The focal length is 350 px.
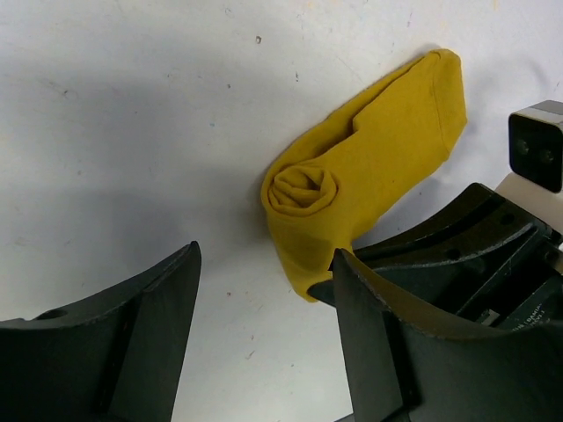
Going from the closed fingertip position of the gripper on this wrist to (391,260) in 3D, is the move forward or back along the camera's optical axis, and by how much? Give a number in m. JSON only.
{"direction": "forward", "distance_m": 0.041}

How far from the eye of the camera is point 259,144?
162 millimetres

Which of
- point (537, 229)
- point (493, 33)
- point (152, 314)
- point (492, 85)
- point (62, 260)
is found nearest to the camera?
point (152, 314)

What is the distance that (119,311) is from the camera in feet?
0.25

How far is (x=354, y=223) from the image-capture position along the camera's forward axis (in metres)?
0.21

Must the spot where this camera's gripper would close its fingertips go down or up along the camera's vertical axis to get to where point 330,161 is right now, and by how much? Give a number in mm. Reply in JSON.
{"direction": "up", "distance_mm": 44}

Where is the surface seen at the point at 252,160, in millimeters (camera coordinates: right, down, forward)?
(-13, -25, 164)

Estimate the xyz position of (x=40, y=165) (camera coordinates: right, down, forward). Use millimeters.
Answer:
(-81, -16, 115)

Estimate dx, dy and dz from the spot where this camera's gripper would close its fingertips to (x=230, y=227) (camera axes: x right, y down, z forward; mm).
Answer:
(-19, -11, 21)

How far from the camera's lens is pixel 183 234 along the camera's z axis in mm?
157

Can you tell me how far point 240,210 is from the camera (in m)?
0.17

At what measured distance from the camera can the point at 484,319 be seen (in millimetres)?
184

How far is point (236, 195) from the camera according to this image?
166 millimetres

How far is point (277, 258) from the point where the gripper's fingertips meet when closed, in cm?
5.1

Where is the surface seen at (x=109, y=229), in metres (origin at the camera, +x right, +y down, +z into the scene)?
(-0.068, 0.007, 0.137)

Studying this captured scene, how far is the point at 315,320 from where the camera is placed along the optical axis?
24.6 cm

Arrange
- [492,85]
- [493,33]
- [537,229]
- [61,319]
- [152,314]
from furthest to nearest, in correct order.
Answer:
[492,85] → [493,33] → [537,229] → [152,314] → [61,319]

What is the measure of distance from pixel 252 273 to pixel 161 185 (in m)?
0.07

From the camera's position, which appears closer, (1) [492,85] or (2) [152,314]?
(2) [152,314]

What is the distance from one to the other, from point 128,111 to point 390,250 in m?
0.15

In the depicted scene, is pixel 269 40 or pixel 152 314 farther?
pixel 269 40

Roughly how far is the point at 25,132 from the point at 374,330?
0.398ft

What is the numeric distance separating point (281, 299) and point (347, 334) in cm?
10.0

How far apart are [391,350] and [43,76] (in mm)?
126

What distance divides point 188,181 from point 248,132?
35mm

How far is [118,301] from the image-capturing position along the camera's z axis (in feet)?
0.28

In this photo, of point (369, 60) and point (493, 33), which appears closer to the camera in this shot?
point (369, 60)
